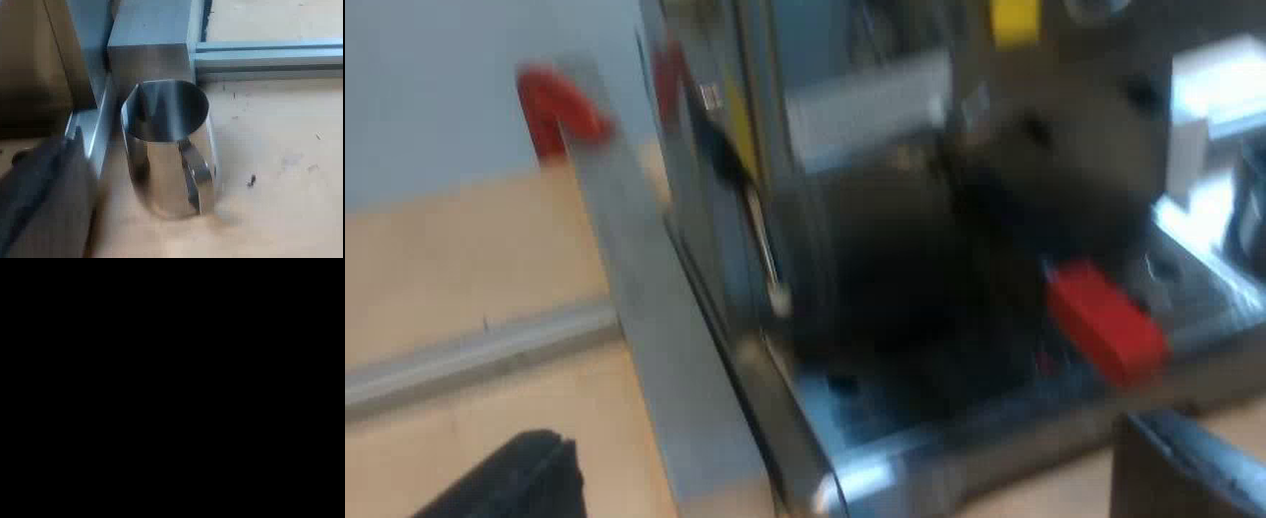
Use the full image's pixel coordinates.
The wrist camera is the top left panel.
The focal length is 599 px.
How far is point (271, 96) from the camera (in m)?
0.608
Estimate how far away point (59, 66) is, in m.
0.510
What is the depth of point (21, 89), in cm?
52.6
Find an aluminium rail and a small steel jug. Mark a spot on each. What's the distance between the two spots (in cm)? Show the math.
Aluminium rail: at (315, 57), depth ≈ 60.6 cm
Small steel jug: at (170, 147), depth ≈ 44.7 cm
Gap in the image plane ≈ 14.9 cm
Depth gap = 60.6 − 44.7 = 15.9 cm
Total distance = √(gap in the image plane² + depth gap²) = √(14.9² + 15.9²) = 21.8 cm
